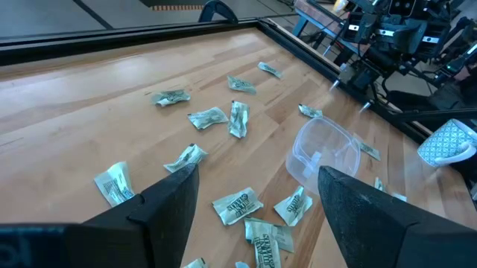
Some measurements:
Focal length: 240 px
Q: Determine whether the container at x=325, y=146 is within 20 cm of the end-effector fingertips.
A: Nope.
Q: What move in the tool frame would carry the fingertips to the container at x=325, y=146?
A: 13.6 cm right, 10.4 cm down, 29.1 cm forward.
